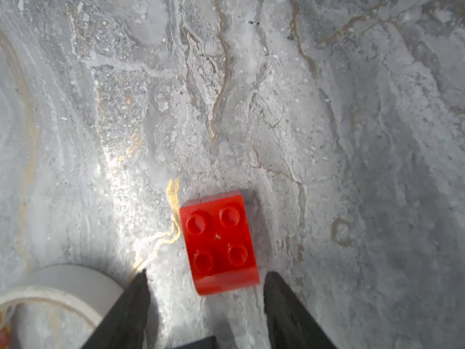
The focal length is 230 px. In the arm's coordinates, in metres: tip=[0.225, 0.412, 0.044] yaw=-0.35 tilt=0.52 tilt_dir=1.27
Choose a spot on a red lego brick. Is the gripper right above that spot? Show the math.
Red lego brick: at (215, 227)
Going straight down, the gripper lands at: (211, 269)
Error right in the image ≈ 0.002 m
Error up in the image ≈ 0.019 m
Image right, in the arm's axes = (cos(yaw), sin(yaw)) = (cos(-0.35), sin(-0.35)) = (0.939, -0.343)
Image up, in the arm's axes = (-sin(yaw), cos(yaw)) = (0.343, 0.939)
Move = error right * image right + error up * image up = 0.002 * (0.939, -0.343) + 0.019 * (0.343, 0.939) = (0.008, 0.017) m
Target = tip + move = (0.225, 0.412) + (0.008, 0.017) = (0.233, 0.429) m
Distance to move = sqrt(0.008^2 + 0.017^2) = 0.019 m
Lined up (within 0.02 m)? 0.019 < 0.02, so yes
